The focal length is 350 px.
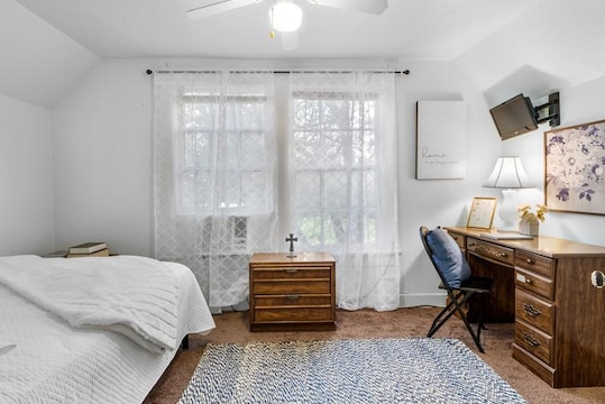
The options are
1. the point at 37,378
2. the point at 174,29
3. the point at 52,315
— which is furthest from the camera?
the point at 174,29

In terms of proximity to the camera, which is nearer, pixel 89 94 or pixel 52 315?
pixel 52 315

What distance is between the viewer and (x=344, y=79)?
3.35 m

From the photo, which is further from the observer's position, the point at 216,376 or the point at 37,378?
the point at 216,376

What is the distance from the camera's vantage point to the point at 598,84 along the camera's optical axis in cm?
250

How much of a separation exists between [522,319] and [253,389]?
1832 mm

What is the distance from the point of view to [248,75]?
328 centimetres

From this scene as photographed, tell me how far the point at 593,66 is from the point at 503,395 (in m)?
2.23

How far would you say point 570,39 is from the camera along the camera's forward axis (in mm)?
2415

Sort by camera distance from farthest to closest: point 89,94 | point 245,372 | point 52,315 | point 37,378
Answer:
point 89,94 > point 245,372 > point 52,315 > point 37,378

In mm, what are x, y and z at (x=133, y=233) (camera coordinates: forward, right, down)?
(3344, -1637, 308)

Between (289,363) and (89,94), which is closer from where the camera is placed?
(289,363)

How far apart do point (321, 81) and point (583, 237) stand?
244 centimetres

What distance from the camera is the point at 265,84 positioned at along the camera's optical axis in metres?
3.29

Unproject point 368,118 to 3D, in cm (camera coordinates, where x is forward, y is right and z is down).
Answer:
(339, 63, -80)

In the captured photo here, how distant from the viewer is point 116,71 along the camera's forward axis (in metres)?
3.29

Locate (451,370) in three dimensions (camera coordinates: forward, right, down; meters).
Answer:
(2.29, 0.95, 1.08)

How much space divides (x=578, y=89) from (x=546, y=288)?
1.54 metres

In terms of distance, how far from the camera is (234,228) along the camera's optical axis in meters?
3.32

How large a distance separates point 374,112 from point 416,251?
56.6 inches

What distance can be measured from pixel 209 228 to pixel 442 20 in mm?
2597

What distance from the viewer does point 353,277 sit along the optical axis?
11.3ft

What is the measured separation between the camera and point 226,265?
332 centimetres
